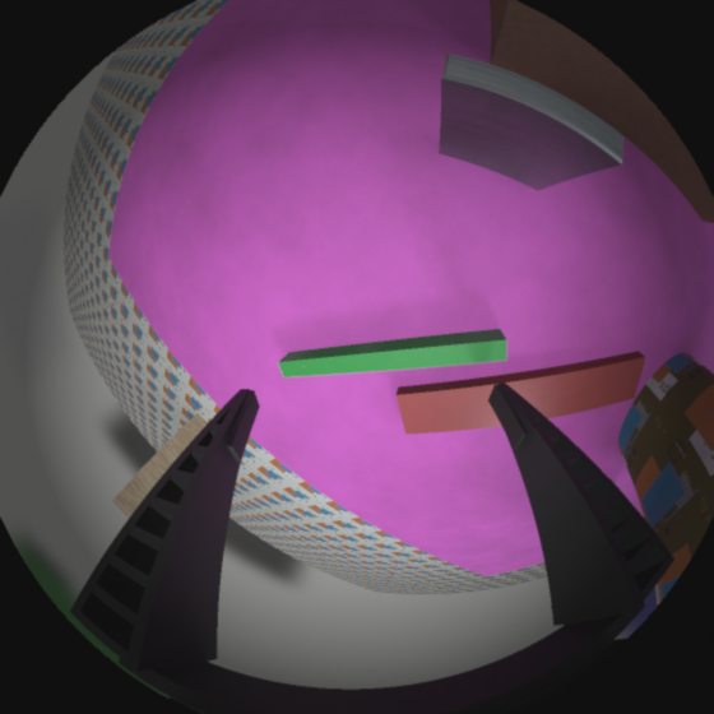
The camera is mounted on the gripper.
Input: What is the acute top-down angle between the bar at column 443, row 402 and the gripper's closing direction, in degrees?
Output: 17 degrees
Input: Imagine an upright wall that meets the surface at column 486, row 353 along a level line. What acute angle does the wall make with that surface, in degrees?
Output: 90 degrees
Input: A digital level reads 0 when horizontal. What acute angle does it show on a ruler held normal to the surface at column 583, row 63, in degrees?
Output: 0 degrees
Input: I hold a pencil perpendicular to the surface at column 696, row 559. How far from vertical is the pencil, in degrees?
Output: 89 degrees
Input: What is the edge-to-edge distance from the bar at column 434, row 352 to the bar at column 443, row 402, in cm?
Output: 1.5 cm
